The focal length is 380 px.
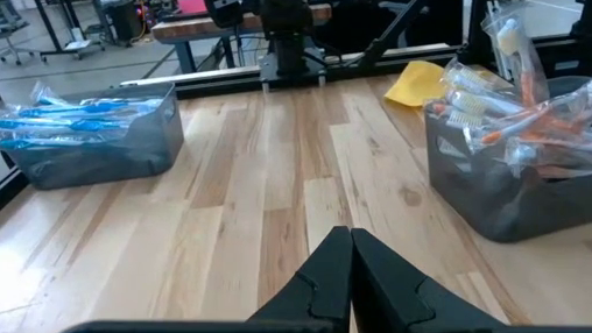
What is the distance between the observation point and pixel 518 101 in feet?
1.160

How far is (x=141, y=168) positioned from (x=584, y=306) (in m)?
0.477

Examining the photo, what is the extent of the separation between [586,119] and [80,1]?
6473 millimetres

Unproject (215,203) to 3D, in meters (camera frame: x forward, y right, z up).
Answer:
(0.426, -0.090, -0.041)

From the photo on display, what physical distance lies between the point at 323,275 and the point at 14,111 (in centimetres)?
56.4

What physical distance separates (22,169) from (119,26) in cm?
567.2

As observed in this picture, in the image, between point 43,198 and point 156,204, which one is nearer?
point 156,204

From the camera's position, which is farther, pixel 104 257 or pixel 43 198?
pixel 43 198

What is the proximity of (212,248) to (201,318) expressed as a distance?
8.0 cm

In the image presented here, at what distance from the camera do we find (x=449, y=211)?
14.15 inches

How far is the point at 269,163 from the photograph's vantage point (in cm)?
48.9

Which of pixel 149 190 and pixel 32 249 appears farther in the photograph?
pixel 149 190

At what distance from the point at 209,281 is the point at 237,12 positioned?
1.338ft

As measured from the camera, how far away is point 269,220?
0.385 metres

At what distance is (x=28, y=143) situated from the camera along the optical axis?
0.457 m

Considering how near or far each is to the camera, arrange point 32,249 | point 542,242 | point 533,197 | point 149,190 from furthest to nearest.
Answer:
point 149,190 > point 32,249 > point 542,242 > point 533,197

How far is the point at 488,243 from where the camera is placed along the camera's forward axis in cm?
31.5

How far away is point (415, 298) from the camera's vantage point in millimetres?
64

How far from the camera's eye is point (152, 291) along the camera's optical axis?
1.049ft

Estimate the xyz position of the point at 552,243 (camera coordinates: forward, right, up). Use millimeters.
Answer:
(303, 218, -66)

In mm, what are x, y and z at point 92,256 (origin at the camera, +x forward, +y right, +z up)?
(370, -196, -88)

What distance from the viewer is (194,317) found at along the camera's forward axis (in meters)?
0.291

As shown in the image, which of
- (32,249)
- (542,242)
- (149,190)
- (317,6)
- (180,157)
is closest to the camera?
(542,242)
